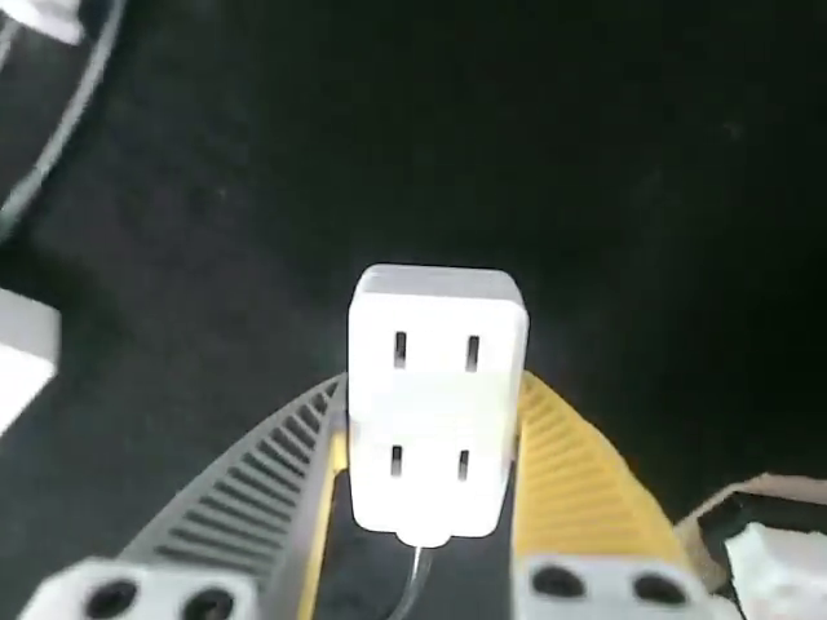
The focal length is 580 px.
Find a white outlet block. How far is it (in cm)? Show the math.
Location: (437, 335)
Opposite edges: (348, 403), (516, 411)
Apparent size = √((516 - 348)² + (411 - 403)²) = 168 px
Real size ≈ 3.1 cm
Distance from the camera = focal length × real size / apparent size = 580 × 3.1 / 168 = 10.7 cm
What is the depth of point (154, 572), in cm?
7.3
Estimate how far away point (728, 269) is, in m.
0.116
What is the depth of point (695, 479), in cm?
13.4
